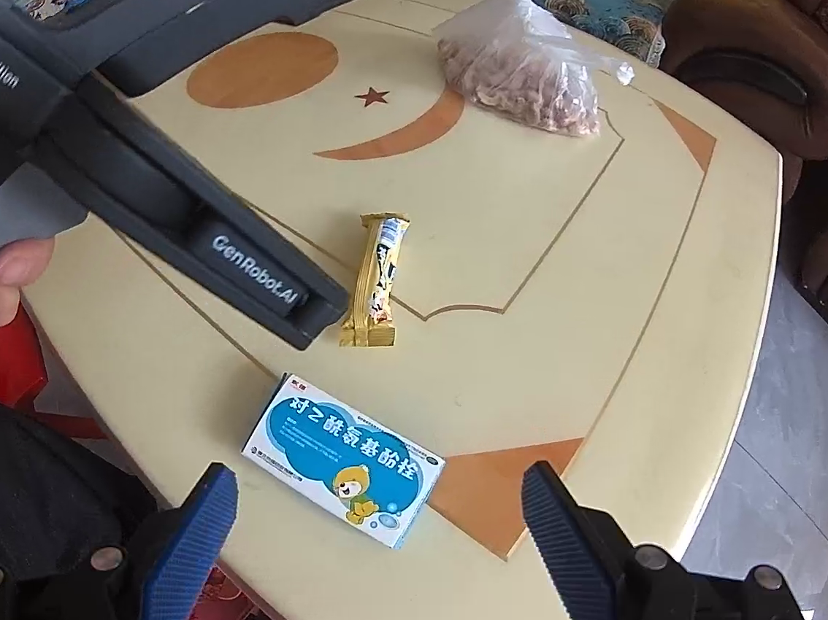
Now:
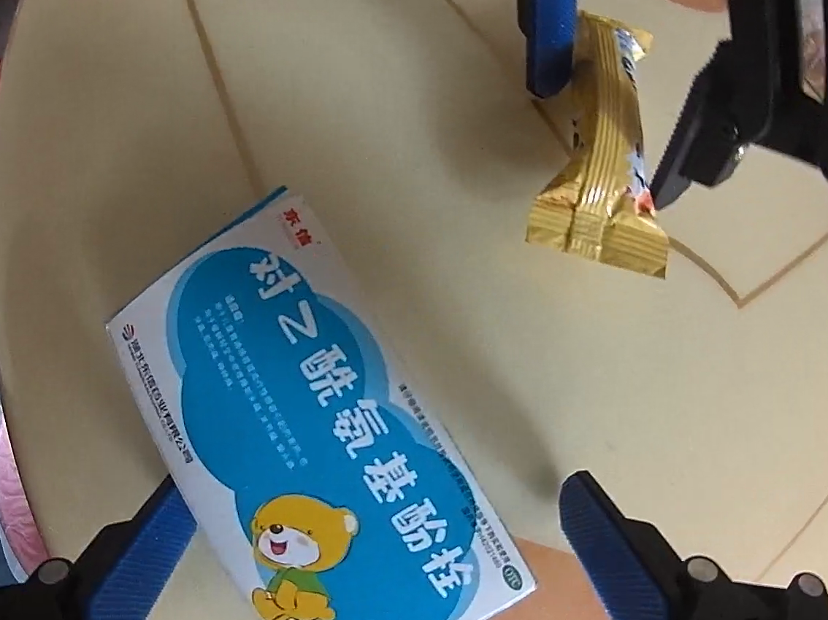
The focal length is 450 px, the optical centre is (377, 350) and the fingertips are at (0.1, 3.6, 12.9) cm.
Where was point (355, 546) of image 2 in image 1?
[371, 476]
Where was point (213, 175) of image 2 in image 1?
[246, 377]
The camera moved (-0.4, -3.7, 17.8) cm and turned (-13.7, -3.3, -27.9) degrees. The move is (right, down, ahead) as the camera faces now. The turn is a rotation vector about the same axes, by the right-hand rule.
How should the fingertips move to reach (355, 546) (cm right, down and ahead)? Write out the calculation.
Match in image 1: (371, 476)
Lens distortion: small
With the camera's turn undone = (371, 476) rotated by (13.7, 3.3, 27.9) degrees = (365, 359)
Shift in y = 359 - 546 = -187 px
Pixels from centre = 359 - 350 = 9 px
Depth = (focal length * move down - pixels from centre * move ahead) / shift = (450 * (-3.7) - 9 * 17.8) / (-187) = (-1665 - 160.2) / (-187) = -1825.2 / (-187) = 9.8 cm
Right of the camera ≈ -0.5 cm
Down from the camera ≈ 4.5 cm
From the fingertips = (right, down, depth) - fingertips = (-0.5, 4.5, 9.8) - (0.1, 3.6, 12.9) = (-0.6, 0.9, -3.1) cm
Between the fingers? maybe
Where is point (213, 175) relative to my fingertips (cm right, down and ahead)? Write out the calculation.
Match in image 1: (246, 377)
Lens distortion: too large to triangulate
Estimated depth ≈ 13.1 cm
Right of the camera ≈ -5.3 cm
Down from the camera ≈ -5.7 cm
From the fingertips = (right, down, depth) - fingertips = (-5.3, -5.7, 13.1) - (0.1, 3.6, 12.9) = (-5.4, -9.3, 0.2) cm
Between the fingers? no
